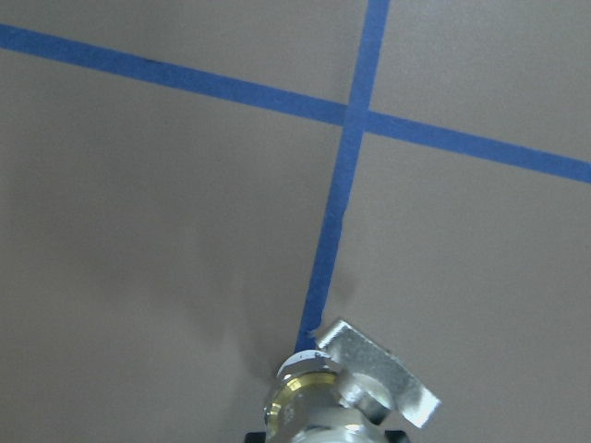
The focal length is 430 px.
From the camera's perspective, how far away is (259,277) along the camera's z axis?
204 mm

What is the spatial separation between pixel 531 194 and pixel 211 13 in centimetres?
17.4

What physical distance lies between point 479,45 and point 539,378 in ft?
0.56

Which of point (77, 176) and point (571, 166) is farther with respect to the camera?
point (571, 166)

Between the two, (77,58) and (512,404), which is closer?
(77,58)

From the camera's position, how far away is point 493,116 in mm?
207

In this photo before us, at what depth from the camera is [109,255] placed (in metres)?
0.20

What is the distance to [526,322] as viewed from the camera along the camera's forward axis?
0.720 ft

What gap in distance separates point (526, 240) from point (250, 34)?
0.17 metres

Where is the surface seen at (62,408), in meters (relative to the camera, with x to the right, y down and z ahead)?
(-0.110, 0.088, 0.202)

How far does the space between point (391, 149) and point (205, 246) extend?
9.9cm

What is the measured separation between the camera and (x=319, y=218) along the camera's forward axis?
204mm

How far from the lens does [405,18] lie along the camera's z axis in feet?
0.65

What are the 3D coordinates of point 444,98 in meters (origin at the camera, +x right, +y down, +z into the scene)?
(0.071, -0.059, 0.203)

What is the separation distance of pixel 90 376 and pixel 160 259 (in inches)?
2.54

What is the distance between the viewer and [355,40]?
197 mm

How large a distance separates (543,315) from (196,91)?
204mm

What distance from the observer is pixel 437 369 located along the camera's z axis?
21.7 cm

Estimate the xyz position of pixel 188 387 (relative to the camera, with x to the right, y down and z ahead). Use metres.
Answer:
(-0.051, 0.079, 0.206)

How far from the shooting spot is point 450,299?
214 mm
